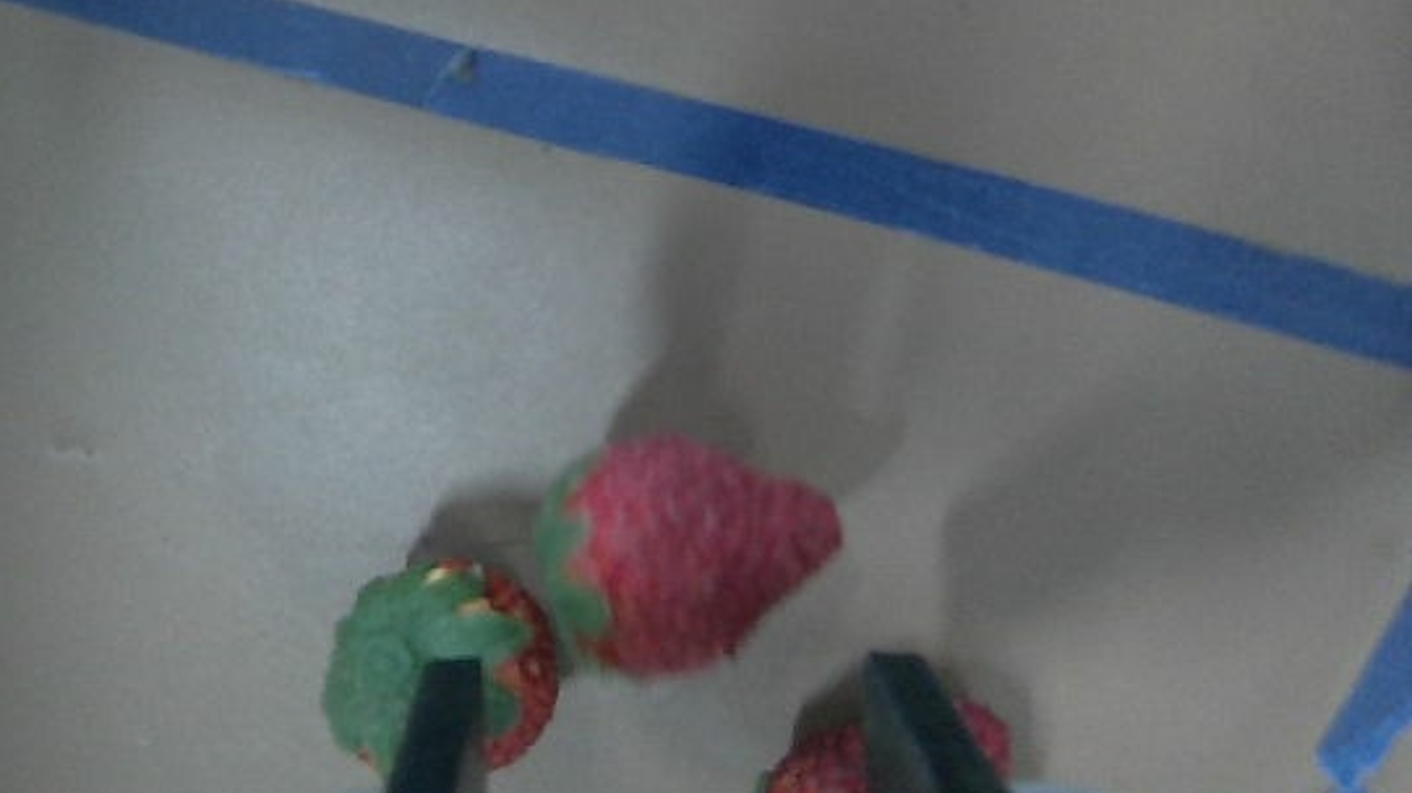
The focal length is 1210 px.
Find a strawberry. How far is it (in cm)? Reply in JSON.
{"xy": [666, 546], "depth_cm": 15.6}
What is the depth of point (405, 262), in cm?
16.6
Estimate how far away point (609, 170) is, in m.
0.16
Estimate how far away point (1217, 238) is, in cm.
14.4
